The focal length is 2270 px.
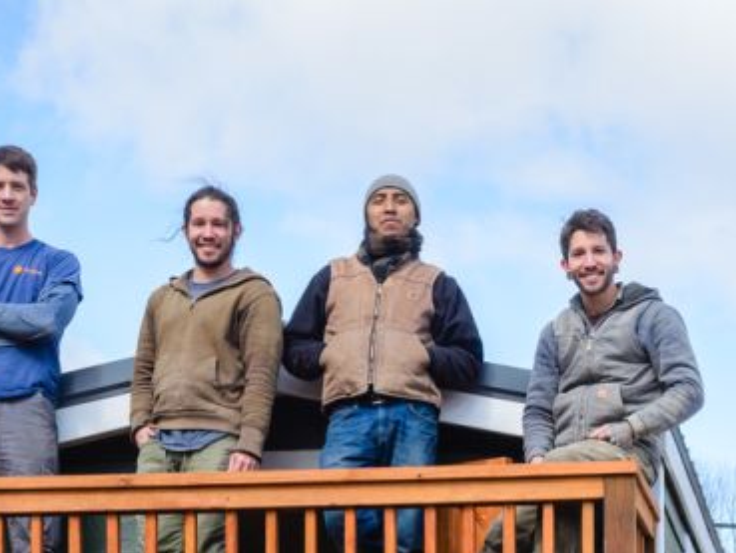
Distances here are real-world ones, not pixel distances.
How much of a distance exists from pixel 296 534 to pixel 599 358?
167 cm

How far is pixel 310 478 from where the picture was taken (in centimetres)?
840

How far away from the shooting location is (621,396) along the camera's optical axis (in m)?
8.82

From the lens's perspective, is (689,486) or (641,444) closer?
(641,444)

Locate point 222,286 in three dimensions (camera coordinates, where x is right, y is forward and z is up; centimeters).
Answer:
(-58, 904, -4)

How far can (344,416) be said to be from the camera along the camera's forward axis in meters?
8.89

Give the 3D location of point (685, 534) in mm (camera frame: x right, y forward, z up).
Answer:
(1568, 11257, -1273)

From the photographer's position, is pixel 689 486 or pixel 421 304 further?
pixel 689 486

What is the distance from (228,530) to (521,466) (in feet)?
3.74

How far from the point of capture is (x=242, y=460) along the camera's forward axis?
8.79 meters

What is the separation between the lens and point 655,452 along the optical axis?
9342 millimetres

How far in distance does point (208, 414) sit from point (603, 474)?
165 cm

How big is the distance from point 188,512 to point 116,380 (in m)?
1.14

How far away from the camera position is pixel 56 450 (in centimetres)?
925

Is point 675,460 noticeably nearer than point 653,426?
No

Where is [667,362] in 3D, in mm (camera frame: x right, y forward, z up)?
(1142, 8716, -328)

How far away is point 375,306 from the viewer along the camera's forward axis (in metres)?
8.91

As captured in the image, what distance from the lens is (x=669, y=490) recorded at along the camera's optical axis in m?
10.3

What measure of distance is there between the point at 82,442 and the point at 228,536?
57.9 inches

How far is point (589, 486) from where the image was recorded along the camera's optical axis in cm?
828

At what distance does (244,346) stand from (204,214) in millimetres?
547
